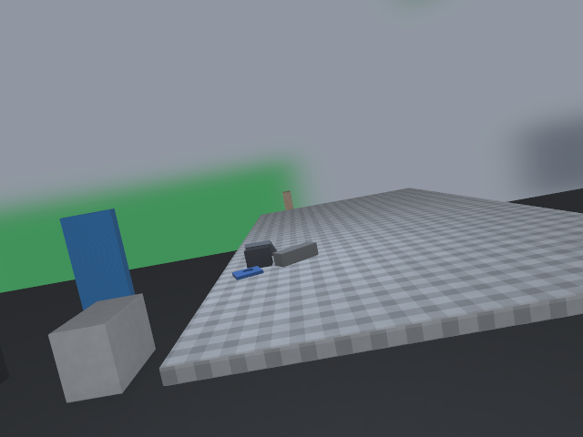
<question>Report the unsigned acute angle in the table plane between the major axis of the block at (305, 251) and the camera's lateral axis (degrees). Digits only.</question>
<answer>36</answer>
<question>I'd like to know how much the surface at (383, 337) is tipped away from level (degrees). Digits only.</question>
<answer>90</answer>
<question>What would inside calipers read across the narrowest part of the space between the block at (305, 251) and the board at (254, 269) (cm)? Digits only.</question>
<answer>4.2</answer>
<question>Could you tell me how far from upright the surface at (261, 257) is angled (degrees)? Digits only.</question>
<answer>0</answer>
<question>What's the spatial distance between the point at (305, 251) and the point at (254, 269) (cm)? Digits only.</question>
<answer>14.1</answer>
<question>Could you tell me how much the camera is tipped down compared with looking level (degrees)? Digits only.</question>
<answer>7</answer>
